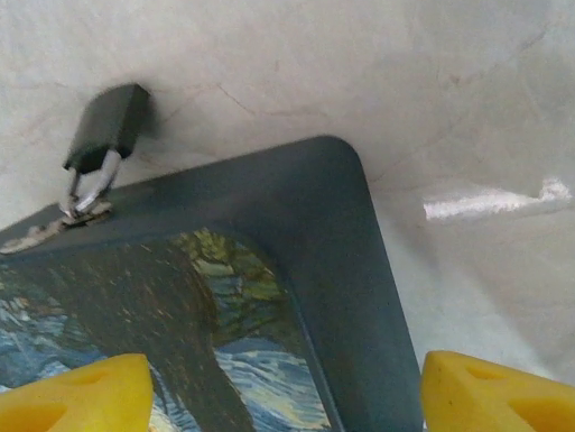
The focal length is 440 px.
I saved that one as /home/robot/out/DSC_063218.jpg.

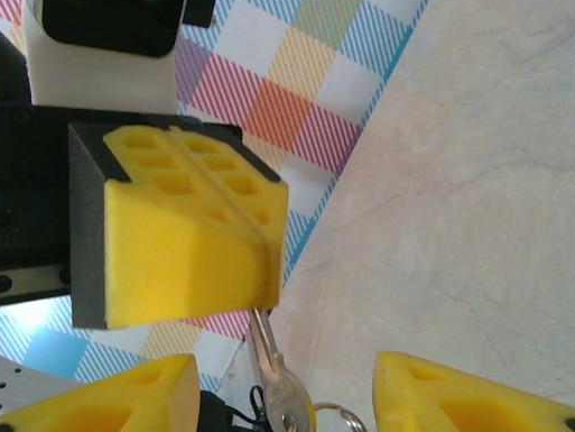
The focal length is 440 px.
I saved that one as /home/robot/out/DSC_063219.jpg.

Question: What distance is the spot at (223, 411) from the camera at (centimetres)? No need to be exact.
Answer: 48

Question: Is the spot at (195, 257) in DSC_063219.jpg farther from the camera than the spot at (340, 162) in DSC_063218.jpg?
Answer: No.

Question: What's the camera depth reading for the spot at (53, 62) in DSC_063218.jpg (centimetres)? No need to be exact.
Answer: 18

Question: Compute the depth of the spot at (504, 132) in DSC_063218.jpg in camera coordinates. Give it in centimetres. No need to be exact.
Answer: 13

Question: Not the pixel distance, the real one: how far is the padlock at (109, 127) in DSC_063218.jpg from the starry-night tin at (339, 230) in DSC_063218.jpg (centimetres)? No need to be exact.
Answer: 9

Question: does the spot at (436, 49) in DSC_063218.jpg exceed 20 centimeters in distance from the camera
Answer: No.

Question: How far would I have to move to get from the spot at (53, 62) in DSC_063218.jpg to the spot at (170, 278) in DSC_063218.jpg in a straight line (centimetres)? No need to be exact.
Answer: 13

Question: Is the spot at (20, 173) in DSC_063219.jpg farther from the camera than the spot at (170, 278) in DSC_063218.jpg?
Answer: Yes.

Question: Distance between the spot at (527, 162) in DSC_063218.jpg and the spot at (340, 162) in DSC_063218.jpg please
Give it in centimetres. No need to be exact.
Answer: 5

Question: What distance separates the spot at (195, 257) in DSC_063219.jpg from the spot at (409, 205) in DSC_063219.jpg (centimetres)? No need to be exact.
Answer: 41

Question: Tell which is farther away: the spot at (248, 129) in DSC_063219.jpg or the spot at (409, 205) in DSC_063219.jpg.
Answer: spot at (248, 129) in DSC_063219.jpg

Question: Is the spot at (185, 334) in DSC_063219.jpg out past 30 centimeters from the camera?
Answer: Yes.

